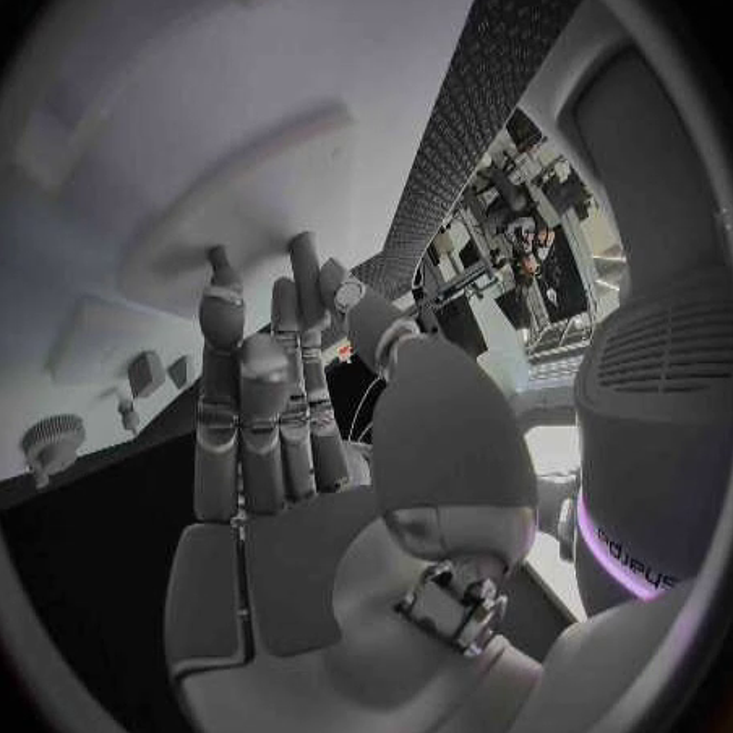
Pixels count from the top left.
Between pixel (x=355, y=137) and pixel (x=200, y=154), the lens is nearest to pixel (x=200, y=154).
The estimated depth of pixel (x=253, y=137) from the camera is 5.2 centimeters.
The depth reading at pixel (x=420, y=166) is 12.9 centimeters.
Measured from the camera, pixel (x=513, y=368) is 317.6 centimeters away.
